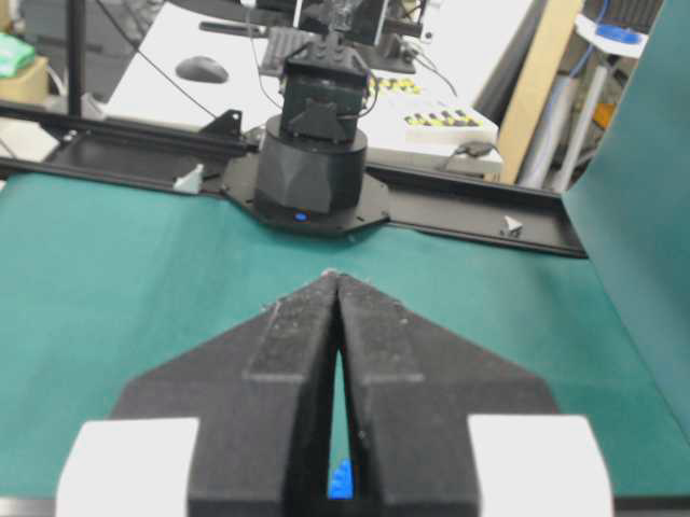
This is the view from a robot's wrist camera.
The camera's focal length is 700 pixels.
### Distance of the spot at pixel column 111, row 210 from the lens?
29.2 inches

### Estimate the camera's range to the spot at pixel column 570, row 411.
23.5 inches

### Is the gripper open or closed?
Closed or nearly closed

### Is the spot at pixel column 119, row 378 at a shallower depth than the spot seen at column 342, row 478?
No

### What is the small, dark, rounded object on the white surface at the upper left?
It is a computer mouse.

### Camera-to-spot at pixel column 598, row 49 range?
90.6 inches

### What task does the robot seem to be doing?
Picking up or placing a small blue part

